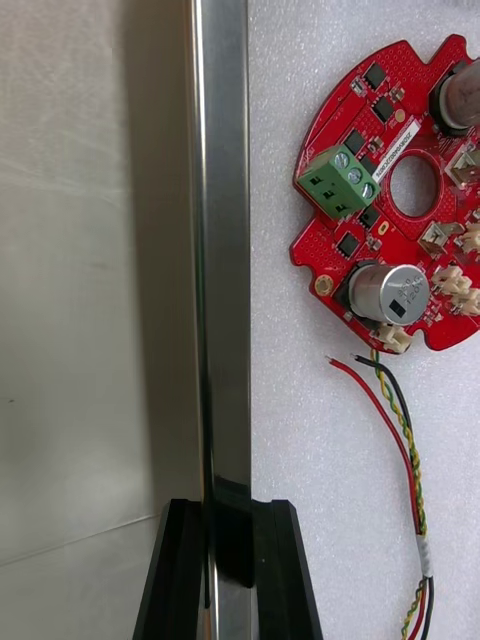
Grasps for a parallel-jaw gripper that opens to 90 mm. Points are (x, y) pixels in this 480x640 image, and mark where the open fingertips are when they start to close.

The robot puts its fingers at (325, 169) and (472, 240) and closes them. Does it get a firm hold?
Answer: No

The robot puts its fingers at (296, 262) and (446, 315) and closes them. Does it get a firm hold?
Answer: Yes

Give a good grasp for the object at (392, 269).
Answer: [[364, 352], [390, 226]]

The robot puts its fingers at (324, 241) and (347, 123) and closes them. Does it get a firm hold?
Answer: No

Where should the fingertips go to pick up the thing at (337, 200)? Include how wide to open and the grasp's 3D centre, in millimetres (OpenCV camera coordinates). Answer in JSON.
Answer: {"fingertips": [[296, 223], [373, 144]], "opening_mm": 34, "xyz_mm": [31, -40, 116]}

